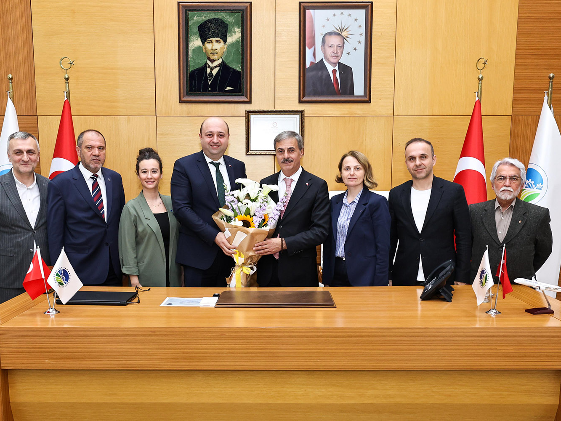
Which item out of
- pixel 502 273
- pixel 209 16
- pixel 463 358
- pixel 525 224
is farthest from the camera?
pixel 209 16

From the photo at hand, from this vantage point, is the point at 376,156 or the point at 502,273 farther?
the point at 376,156

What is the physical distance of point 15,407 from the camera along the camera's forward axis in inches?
58.4

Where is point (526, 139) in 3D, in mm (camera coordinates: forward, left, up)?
(4067, -2465, 706)

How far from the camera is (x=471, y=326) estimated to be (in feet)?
4.87

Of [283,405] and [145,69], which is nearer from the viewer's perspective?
[283,405]

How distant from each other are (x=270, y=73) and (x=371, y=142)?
121cm

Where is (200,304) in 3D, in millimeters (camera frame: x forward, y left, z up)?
(1747, 350, -411)

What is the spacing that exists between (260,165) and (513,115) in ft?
8.43

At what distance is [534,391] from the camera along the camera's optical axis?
1.53 m

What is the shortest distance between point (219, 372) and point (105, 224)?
5.07 feet

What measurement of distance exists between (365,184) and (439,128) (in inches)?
73.8

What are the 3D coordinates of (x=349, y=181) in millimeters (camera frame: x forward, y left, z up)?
(2625, -448, 191)

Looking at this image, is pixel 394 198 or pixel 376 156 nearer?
pixel 394 198

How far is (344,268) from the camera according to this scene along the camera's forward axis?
2.56 metres

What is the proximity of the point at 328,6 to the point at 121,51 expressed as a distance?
2.06 m

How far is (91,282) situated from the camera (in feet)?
8.44

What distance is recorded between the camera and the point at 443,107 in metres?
4.02

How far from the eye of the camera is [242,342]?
4.79ft

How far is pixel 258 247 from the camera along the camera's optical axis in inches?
83.6

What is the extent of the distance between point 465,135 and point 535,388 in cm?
298

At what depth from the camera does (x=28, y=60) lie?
12.6 feet

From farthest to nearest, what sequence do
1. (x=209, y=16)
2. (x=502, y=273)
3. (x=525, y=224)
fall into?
1. (x=209, y=16)
2. (x=525, y=224)
3. (x=502, y=273)
